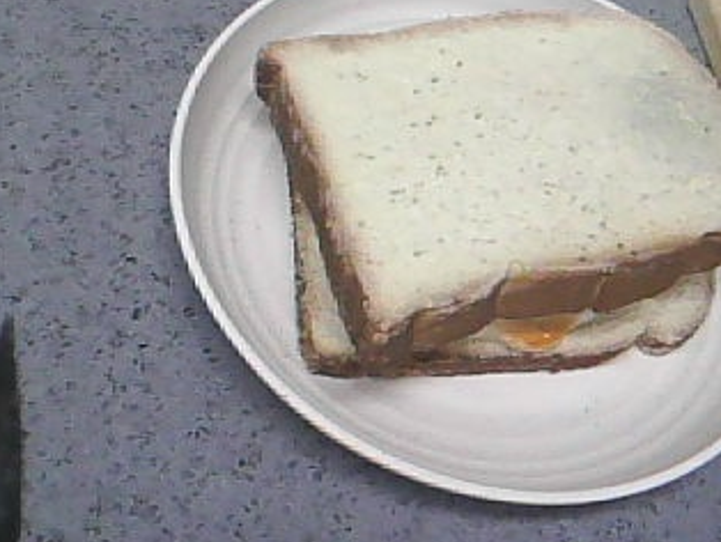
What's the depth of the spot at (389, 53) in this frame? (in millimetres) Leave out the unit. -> 338
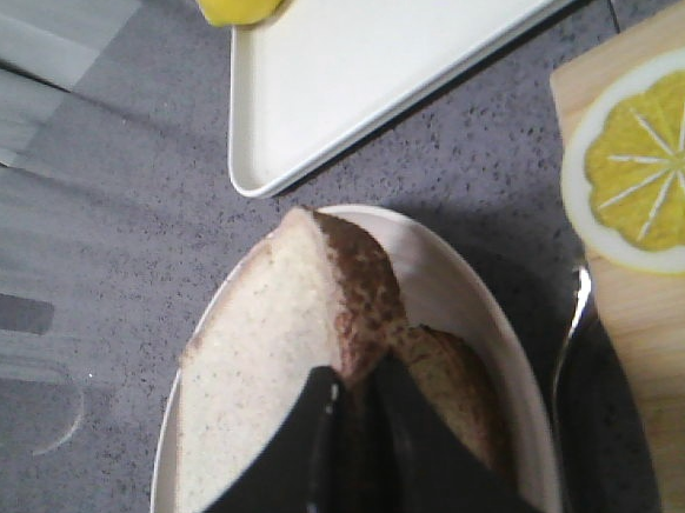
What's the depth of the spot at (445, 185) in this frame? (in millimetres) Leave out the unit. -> 218
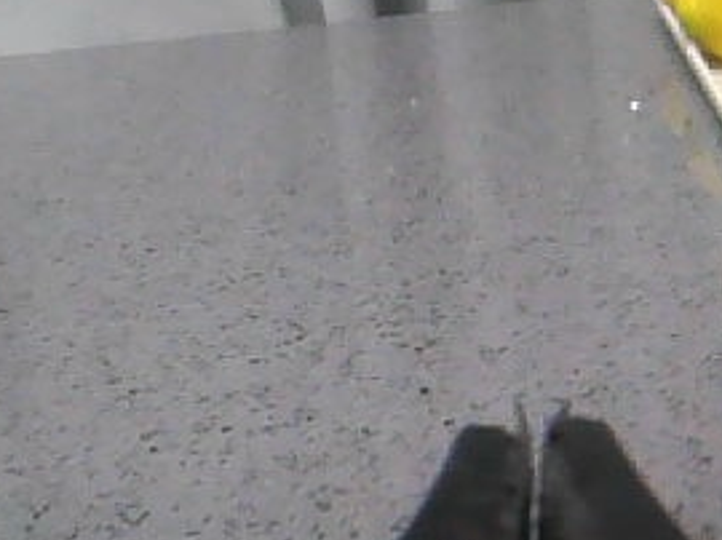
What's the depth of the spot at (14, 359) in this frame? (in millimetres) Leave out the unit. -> 384
